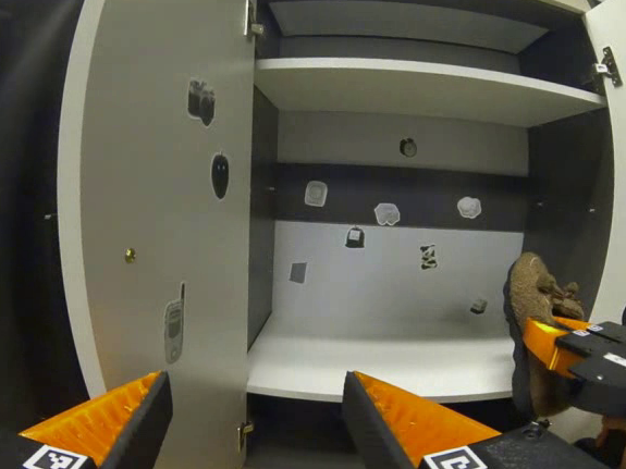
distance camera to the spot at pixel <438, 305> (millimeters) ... 612
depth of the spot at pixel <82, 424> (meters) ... 0.08
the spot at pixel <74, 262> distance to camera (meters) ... 0.12
